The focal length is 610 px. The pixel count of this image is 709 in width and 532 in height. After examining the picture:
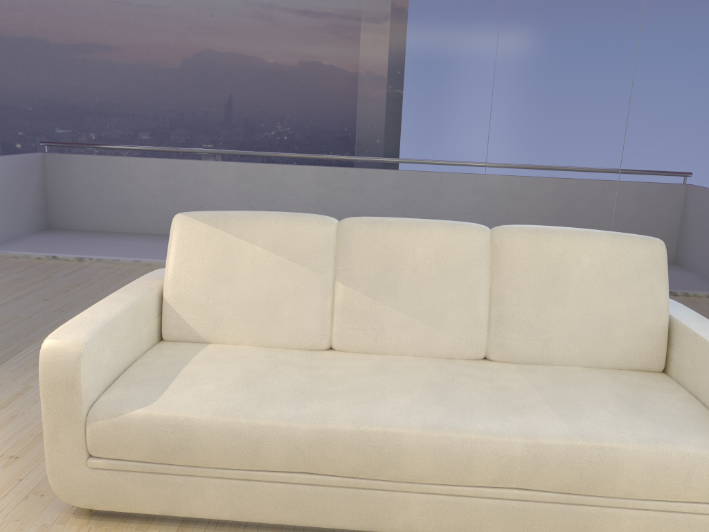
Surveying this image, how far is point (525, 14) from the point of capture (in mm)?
4393

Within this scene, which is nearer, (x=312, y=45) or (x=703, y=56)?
(x=703, y=56)

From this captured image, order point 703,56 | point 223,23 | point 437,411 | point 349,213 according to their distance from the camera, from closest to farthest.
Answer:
point 437,411 → point 703,56 → point 349,213 → point 223,23

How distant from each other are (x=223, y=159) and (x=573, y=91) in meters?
6.44

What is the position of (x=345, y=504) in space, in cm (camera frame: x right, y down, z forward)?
(-3, 70, 179)

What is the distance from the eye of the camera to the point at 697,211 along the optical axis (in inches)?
182

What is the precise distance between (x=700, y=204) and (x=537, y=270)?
123 inches

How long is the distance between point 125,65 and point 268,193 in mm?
4164

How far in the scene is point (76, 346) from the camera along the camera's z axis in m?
1.76

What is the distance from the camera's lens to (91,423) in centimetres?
178

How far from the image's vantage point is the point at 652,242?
2.26m

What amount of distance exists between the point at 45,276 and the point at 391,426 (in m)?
3.65

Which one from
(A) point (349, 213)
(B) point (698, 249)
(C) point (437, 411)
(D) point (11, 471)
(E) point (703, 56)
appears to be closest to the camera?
(C) point (437, 411)

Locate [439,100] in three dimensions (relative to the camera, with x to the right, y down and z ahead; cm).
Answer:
(63, -123, 456)

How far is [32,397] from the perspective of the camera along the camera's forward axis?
103 inches

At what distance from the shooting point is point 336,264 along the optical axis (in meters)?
2.31

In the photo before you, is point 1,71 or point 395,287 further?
point 1,71

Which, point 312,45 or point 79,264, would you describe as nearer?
point 79,264

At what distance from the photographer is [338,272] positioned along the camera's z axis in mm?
2288

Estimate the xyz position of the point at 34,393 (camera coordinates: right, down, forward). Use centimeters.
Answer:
(-138, 55, 266)

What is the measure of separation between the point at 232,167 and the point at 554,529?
4.77 metres

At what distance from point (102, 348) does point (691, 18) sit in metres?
4.47

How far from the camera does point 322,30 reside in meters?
10.3
